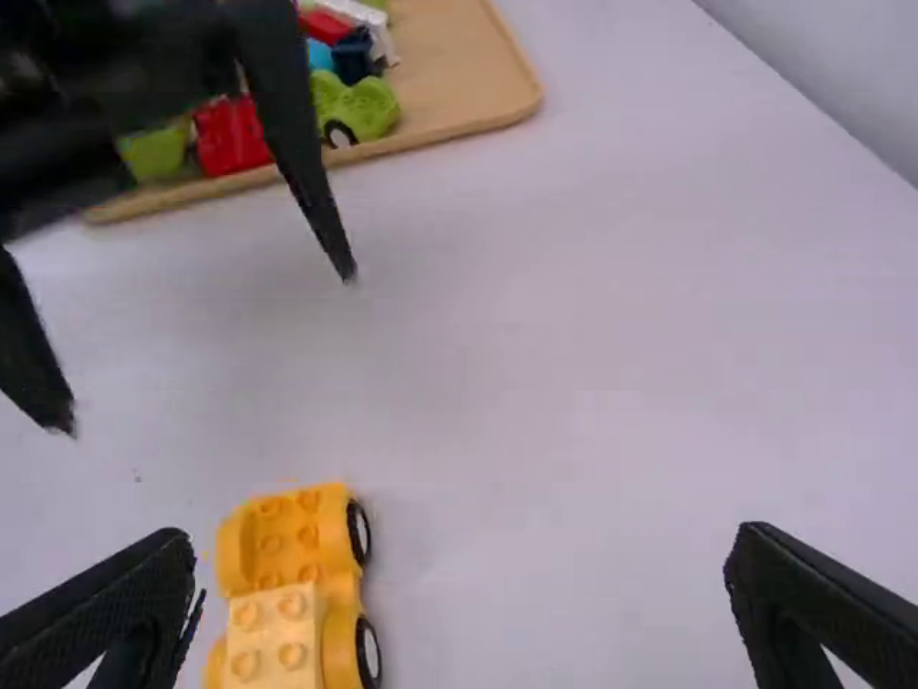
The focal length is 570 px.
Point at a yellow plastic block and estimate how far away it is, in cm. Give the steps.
Pixel: (276, 625)
Opposite edges: (227, 635), (320, 635)
Size in the image = 320 - 227 = 93 px
Real size: about 3.4 cm
Depth = focal length * real size / size in the image = 570 * 3.4 / 93 = 20.8 cm
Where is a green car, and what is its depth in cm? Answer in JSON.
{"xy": [359, 114], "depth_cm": 41.6}
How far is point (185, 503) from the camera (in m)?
0.27
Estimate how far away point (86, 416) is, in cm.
31.3
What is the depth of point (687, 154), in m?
0.39
